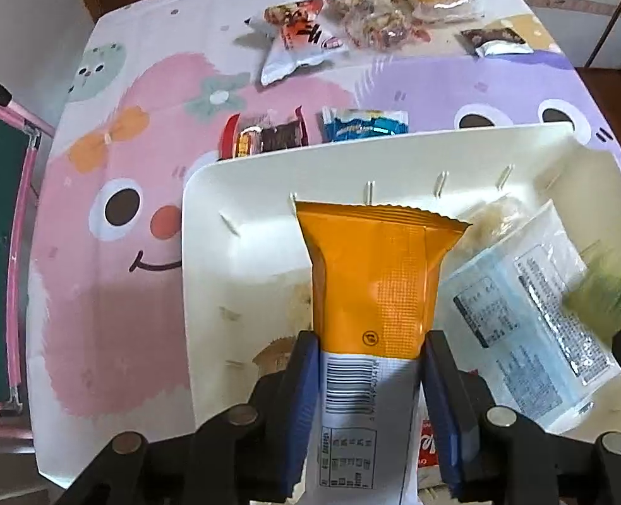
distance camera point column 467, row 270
25.1 cm
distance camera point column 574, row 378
21.4 cm
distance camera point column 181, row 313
30.7 cm
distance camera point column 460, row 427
7.1 cm
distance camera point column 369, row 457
10.9 cm
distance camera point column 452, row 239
11.2 cm
